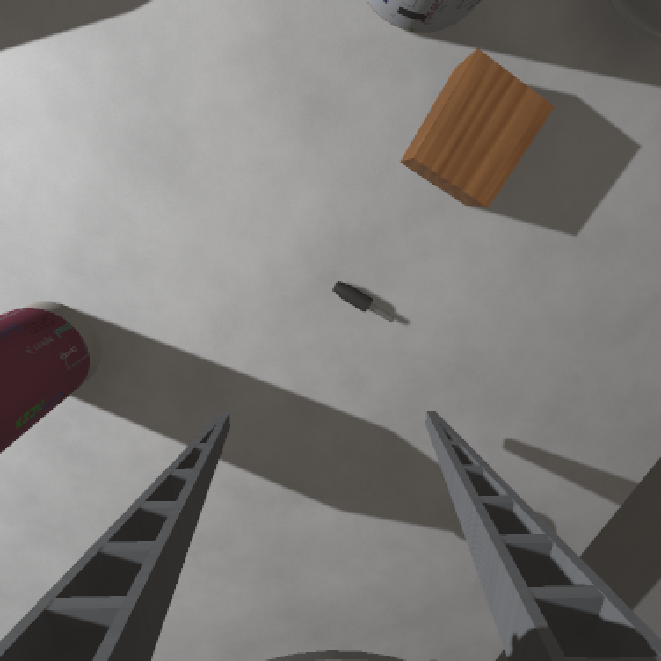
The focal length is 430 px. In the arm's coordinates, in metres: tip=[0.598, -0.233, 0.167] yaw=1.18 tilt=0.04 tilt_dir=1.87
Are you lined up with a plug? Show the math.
Plug: at (359, 299)
Going straight down, the gripper lands at: (323, 348)
Gap right in the picture ≈ 0.021 m
Gap up in the picture ≈ 0.033 m
Picture right, in the arm's axes = (cos(yaw), sin(yaw)) = (cos(1.18), sin(1.18)) = (0.381, 0.925)
Picture up, in the arm's axes = (-sin(yaw), cos(yaw)) = (-0.925, 0.381)
Move = gap right × picture right + gap up × picture up = 0.021 × (0.381, 0.925) + 0.033 × (-0.925, 0.381) = (-0.023, 0.032) m
New position = tip + move = (0.598, -0.233) + (-0.023, 0.032) = (0.575, -0.201) m
Distance to move = √((-0.023)² + 0.032²) = 0.039 m
Lined up (within 0.02 m)? 0.039 ≥ 0.02, so no
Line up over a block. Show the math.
Block: at (477, 130)
Going straight down, the gripper lands at: (323, 348)
Gap right in the picture ≈ 0.074 m
Gap up in the picture ≈ 0.120 m
Picture right, in the arm's axes = (cos(yaw), sin(yaw)) = (cos(1.18), sin(1.18)) = (0.381, 0.925)
Picture up, in the arm's axes = (-sin(yaw), cos(yaw)) = (-0.925, 0.381)
Move = gap right × picture right + gap up × picture up = 0.074 × (0.381, 0.925) + 0.120 × (-0.925, 0.381) = (-0.083, 0.114) m
New position = tip + move = (0.598, -0.233) + (-0.083, 0.114) = (0.515, -0.119) m
Distance to move = √((-0.083)² + 0.114²) = 0.141 m
Lined up already (within 0.02 m)? 0.141 ≥ 0.02, so no
